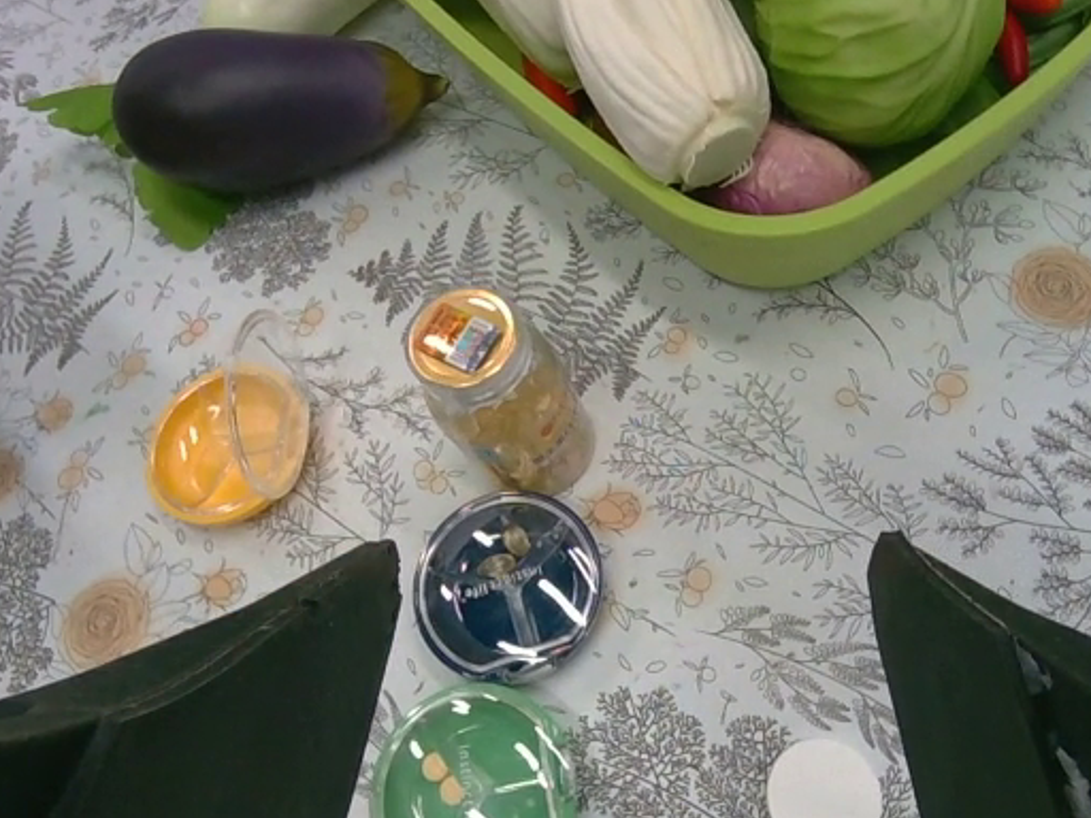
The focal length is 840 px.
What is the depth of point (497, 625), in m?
0.313
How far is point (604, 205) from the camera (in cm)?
40.2
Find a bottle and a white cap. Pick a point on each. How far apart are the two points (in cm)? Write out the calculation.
Bottle: pixel (501, 399), depth: about 27.7 cm
White cap: pixel (823, 784), depth: about 28.4 cm
Difference across the image: about 17.0 cm
Depth difference = 28.4 - 27.7 = 0.7 cm
Distance = sqrt(difference across the image^2 + depth difference^2) = sqrt(17.0^2 + 0.7^2) = 17.0 cm
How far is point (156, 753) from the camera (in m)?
0.075
